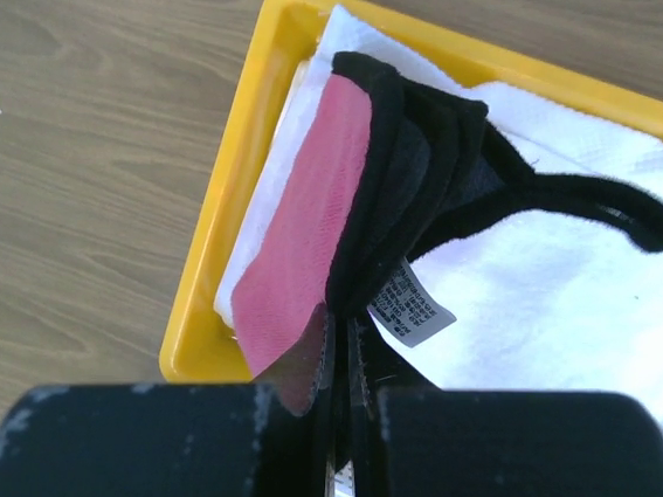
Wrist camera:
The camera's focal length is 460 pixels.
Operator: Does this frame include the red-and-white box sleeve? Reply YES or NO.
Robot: NO
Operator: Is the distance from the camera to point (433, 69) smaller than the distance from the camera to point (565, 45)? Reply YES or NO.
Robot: YES
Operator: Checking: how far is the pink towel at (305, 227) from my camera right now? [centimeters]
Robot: The camera sees the pink towel at (305, 227) at a depth of 17.4 cm.
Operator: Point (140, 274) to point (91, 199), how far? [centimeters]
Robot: The estimated distance from point (91, 199) to point (140, 274) is 6.7 cm.
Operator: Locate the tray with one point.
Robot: (228, 200)
